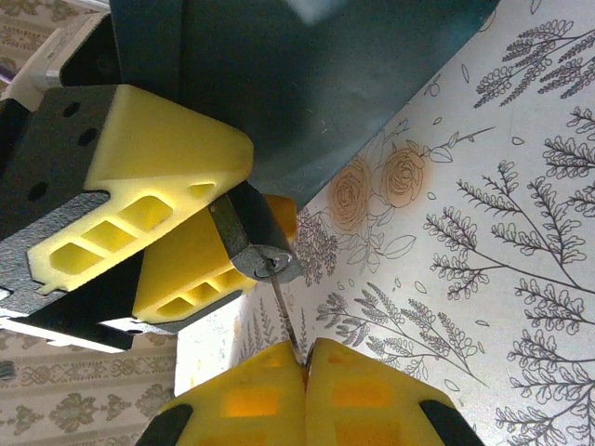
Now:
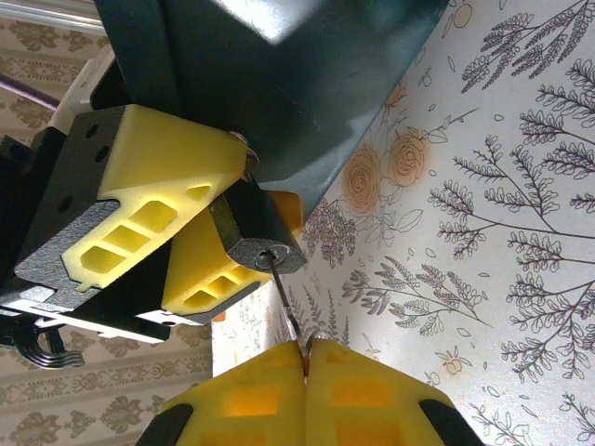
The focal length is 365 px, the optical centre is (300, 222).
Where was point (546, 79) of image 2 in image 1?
[582, 101]
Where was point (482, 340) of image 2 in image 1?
[472, 399]
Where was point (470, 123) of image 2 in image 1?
[482, 143]
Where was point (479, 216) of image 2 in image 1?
[482, 254]
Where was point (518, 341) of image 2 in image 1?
[518, 409]
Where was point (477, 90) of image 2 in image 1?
[493, 106]
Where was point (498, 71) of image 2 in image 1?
[522, 86]
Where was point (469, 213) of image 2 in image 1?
[471, 248]
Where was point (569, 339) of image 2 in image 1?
[584, 420]
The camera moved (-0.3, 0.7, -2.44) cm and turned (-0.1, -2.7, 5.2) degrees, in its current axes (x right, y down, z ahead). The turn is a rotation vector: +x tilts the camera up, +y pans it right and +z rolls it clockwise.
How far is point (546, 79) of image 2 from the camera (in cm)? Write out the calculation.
Match in image 1: (582, 101)
Lens distortion: small
With the camera's turn undone = (582, 101) rotated by (0.1, 2.7, -5.2) degrees = (598, 69)
Shift in x = 598 - 546 = 52 px
Pixels from centre = 598 - 300 = 298 px
Depth = (focal length × move right - pixels from centre × move ahead) / shift = (365 × (-0.3) - 298 × (-2.44)) / 52 = (-109.5 - (-727.12)) / 52 = 617.62 / 52 = 11.9 cm
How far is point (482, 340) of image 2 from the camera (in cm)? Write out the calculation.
Match in image 1: (472, 399)
Lens distortion: small
With the camera's turn undone = (472, 399) rotated by (0.1, 2.7, -5.2) degrees = (509, 385)
Shift in y = 385 - 340 = 45 px
Pixels from centre = 385 - 222 = 163 px
Depth = (focal length × move down - pixels from centre × move ahead) / shift = (365 × 0.7 - 163 × (-2.44)) / 45 = (255.5 - (-397.72)) / 45 = 653.22 / 45 = 14.5 cm
